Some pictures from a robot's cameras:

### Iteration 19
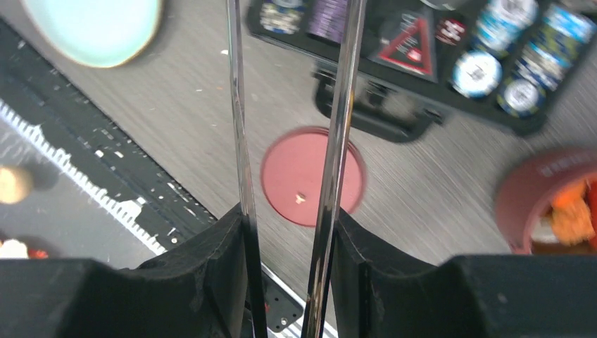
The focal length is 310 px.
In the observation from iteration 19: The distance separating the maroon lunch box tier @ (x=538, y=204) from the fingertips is 28 cm.

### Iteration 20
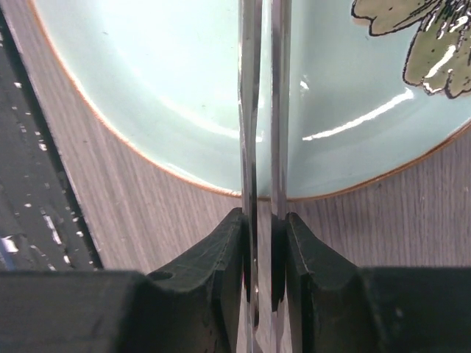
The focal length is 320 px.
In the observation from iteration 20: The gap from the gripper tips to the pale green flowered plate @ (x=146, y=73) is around 8 cm.

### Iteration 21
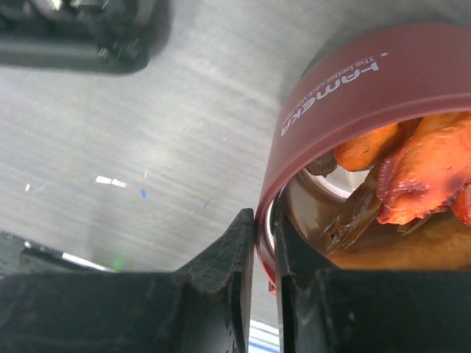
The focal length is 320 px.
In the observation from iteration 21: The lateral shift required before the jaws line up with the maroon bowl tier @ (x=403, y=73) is 5 cm right.
